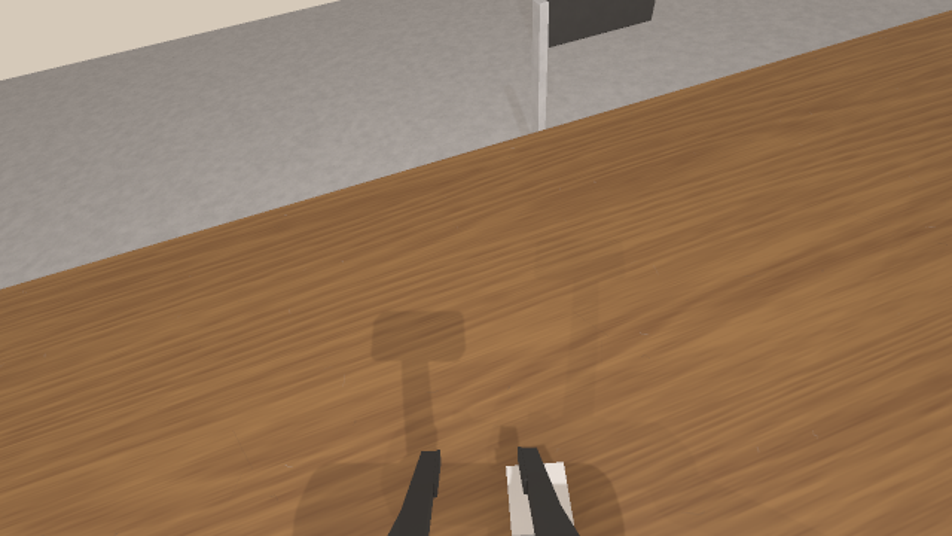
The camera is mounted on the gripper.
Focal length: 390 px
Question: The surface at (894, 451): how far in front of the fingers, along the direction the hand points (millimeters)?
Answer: 8 millimeters

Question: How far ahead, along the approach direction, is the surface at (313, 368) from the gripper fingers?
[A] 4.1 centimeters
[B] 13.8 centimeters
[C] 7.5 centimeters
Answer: C

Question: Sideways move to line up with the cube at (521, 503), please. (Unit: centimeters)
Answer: right: 1.7 centimeters

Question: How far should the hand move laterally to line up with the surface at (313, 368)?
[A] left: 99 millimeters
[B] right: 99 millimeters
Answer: A

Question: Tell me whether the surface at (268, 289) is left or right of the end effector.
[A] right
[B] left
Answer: B

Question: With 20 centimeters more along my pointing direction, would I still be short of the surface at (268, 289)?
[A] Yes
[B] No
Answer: B

